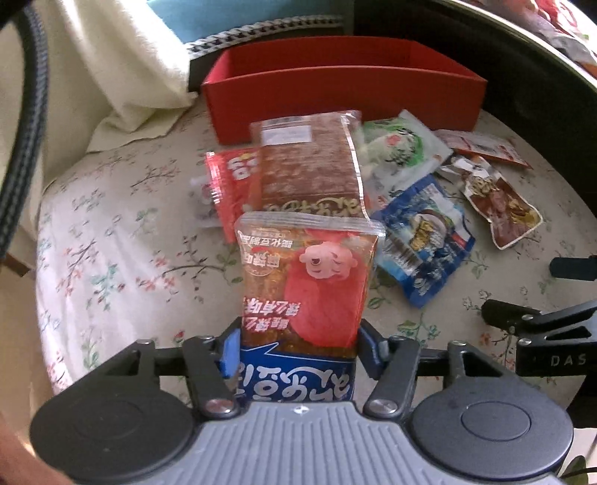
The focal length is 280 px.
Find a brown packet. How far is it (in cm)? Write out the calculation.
Location: (310, 164)
Edge pixels: (255, 159), (358, 164)
Apparent size = √((358 − 255)² + (164 − 159)²) = 103 px
Real size ≈ 6.9 cm
Distance = focal length × real size / apparent size = 280 × 6.9 / 103 = 18.8 cm
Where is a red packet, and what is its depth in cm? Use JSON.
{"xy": [306, 284], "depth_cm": 12.0}
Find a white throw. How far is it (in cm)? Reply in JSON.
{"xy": [112, 67], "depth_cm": 18.9}
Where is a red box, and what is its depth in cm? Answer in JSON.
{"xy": [343, 97], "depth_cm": 21.5}
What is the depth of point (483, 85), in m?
0.20
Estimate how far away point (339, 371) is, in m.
0.12
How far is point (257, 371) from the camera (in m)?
0.12
